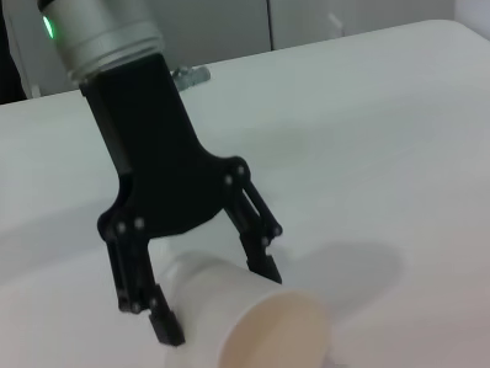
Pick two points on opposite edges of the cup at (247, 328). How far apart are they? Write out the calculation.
Physical size ~ 7.3 cm
Endpoints: (182, 328), (329, 328)
Size in pixels = 329 - 182 = 147 px
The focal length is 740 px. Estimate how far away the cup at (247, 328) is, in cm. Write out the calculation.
Depth = focal length * physical size / size in pixels = 740 * 7.3 / 147 = 36.7 cm
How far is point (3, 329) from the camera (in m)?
0.491
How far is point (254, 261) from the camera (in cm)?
41.7
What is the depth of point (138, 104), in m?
0.362
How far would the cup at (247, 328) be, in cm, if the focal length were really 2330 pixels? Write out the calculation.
Depth = focal length * physical size / size in pixels = 2330 * 7.3 / 147 = 115.7 cm
